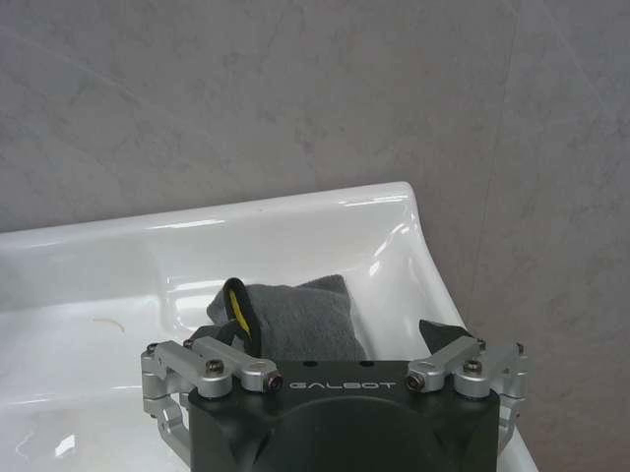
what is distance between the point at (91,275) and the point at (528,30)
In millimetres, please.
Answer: Somewhere around 392 millimetres.
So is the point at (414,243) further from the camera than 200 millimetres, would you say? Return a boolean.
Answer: True
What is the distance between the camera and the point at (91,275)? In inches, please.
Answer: Close to 13.0 inches.
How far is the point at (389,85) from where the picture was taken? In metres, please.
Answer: That's 0.286 metres.
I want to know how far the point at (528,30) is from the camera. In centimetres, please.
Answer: 27.1 centimetres, roughly.
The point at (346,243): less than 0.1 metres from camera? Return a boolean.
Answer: False
